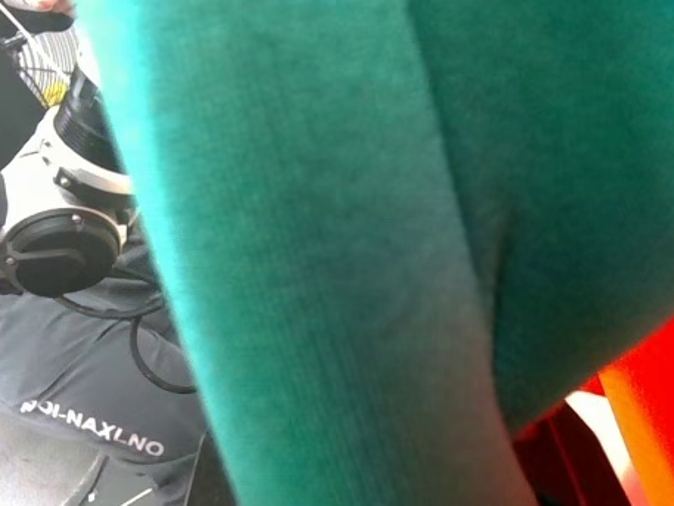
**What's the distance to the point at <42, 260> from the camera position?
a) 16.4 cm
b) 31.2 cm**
b) 31.2 cm

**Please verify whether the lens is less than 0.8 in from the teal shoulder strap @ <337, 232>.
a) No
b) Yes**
a) No

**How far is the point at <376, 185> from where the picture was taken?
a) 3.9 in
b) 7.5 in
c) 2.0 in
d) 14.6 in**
c) 2.0 in

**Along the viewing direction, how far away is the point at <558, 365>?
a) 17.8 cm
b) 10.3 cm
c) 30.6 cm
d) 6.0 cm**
d) 6.0 cm

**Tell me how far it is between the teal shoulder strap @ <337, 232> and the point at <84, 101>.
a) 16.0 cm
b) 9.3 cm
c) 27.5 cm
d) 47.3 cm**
c) 27.5 cm

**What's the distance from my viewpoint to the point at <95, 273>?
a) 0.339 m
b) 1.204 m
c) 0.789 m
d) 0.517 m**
a) 0.339 m

